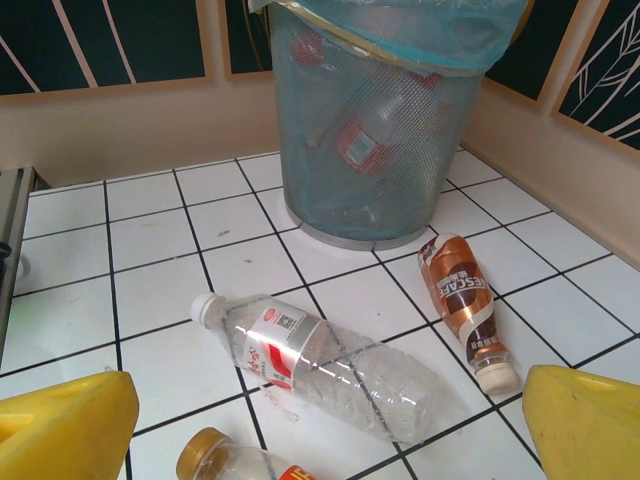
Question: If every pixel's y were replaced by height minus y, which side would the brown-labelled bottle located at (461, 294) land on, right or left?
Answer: right

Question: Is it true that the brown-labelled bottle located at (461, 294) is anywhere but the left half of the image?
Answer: yes

